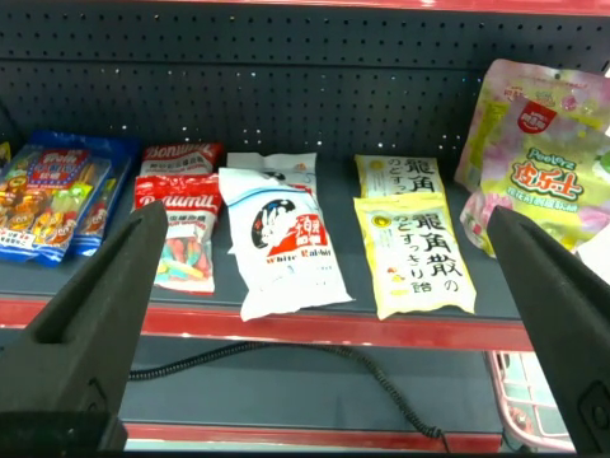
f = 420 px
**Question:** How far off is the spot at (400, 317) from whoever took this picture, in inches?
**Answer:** 18.3 in

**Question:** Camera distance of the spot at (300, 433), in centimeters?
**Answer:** 71.3 cm

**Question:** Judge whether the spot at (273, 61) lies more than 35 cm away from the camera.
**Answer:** yes

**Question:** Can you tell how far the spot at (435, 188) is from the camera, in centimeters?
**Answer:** 57.2 cm

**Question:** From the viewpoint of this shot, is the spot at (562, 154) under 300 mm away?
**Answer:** no

